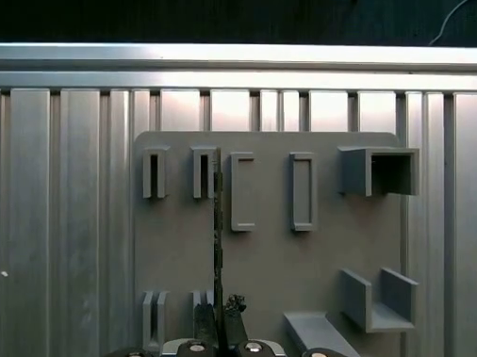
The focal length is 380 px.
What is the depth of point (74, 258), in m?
0.292
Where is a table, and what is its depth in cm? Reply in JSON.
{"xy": [34, 215], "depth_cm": 29.1}
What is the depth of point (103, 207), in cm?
29.2
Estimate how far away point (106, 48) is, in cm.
29.4
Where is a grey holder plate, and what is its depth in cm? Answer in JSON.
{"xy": [269, 261], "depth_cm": 28.9}
